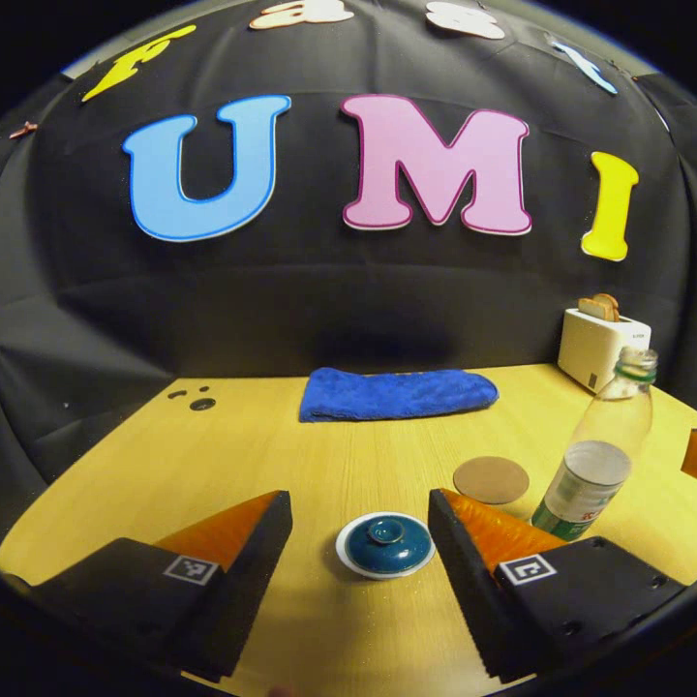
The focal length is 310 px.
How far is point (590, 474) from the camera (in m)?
0.151
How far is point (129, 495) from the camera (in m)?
0.289
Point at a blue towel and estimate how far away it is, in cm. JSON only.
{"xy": [345, 395], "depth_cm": 56.5}
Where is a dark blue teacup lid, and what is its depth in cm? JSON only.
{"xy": [383, 543], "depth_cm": 19.1}
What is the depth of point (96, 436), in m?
0.571
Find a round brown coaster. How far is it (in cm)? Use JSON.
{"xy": [491, 477], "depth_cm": 32.8}
